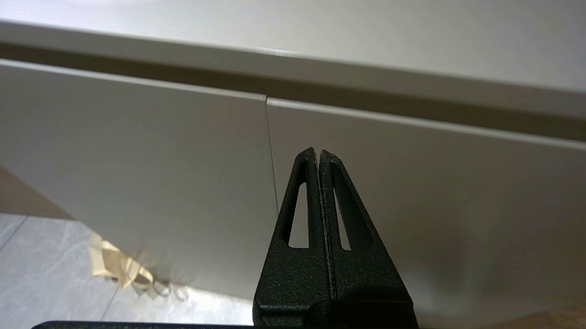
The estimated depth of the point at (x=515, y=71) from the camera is 22 centimeters.
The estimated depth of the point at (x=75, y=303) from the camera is 106 centimeters.
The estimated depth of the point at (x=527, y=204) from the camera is 31 centimeters.
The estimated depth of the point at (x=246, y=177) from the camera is 39 centimeters.
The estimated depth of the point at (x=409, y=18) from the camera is 25 centimeters.
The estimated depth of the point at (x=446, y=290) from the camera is 58 centimeters.
